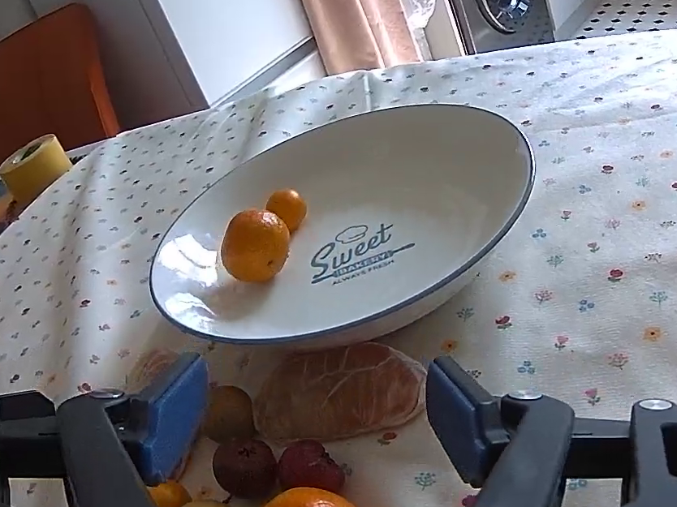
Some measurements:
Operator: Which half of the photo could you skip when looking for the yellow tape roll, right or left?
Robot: right
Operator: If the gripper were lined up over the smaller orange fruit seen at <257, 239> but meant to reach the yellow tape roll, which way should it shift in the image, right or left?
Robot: left
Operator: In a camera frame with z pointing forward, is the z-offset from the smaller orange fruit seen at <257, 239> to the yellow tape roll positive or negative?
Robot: positive
